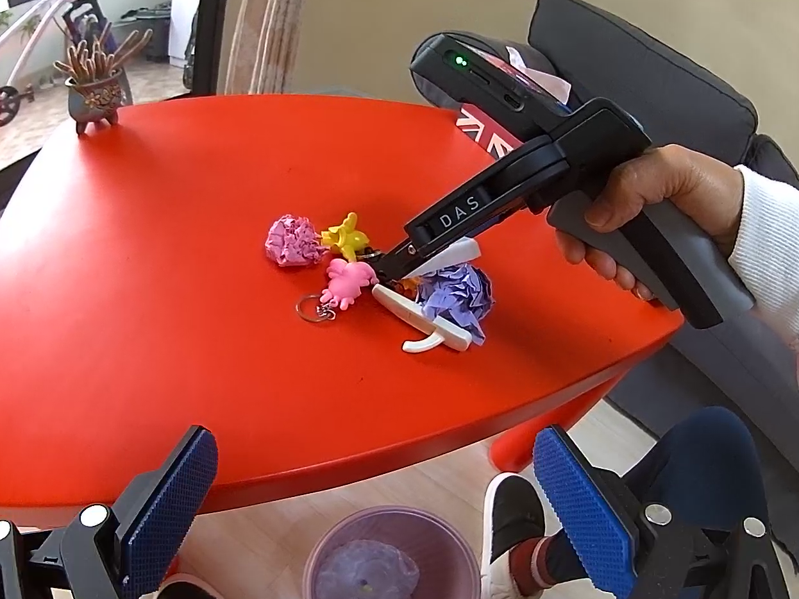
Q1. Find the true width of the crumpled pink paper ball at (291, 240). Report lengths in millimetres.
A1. 38 mm

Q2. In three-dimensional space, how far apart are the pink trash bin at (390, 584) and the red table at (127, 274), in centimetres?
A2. 54.7 cm

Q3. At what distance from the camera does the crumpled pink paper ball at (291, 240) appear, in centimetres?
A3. 26.0 cm

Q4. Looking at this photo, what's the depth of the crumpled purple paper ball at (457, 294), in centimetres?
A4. 24.7 cm

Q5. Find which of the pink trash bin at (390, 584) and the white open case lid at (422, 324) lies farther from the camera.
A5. the pink trash bin

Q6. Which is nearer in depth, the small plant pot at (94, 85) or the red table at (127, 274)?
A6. the red table

